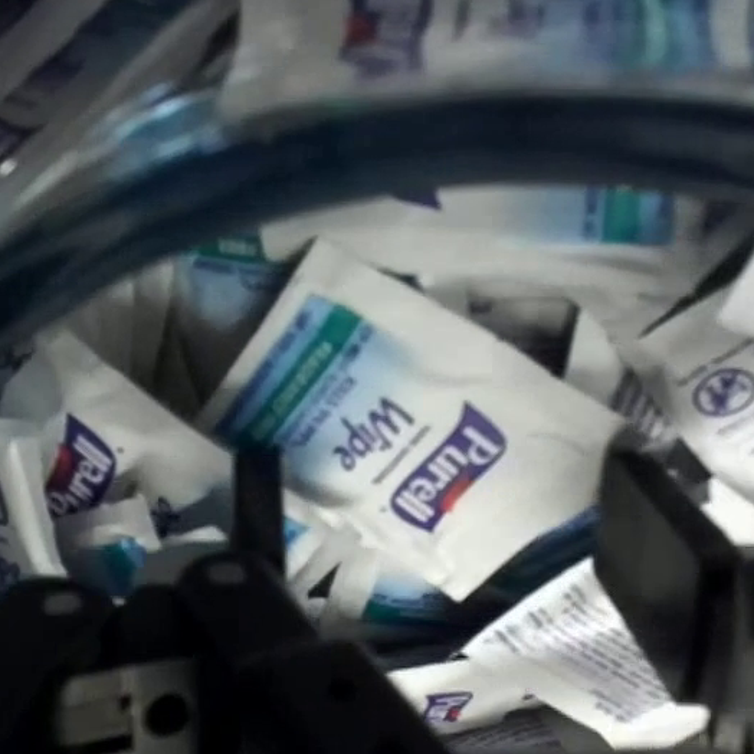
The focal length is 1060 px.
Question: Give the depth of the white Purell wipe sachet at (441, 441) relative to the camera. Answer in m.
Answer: 0.16 m.

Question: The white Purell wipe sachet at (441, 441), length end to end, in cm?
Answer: 6 cm.

